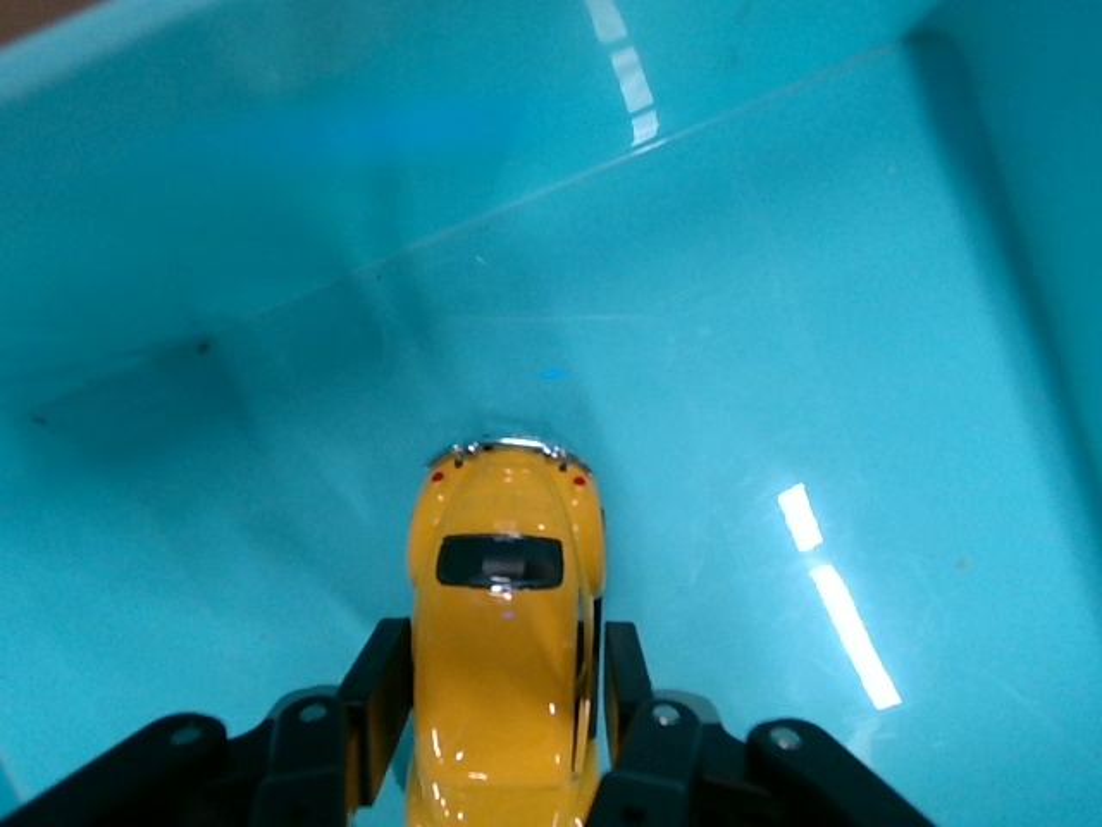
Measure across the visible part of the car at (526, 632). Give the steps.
Physical size ≈ 3.9 cm
Opposite edges: (412, 632), (598, 632)
Apparent size = 598 − 412 = 186 px
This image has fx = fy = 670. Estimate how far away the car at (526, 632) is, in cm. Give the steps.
Depth = focal length × physical size ÷ apparent size = 670 × 3.9 ÷ 186 = 14.0 cm
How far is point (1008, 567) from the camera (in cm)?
16.9
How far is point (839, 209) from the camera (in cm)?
16.1
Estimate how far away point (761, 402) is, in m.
0.166
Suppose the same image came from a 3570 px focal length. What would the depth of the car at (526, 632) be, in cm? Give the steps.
Depth = focal length × physical size ÷ apparent size = 3570 × 3.9 ÷ 186 = 74.9 cm
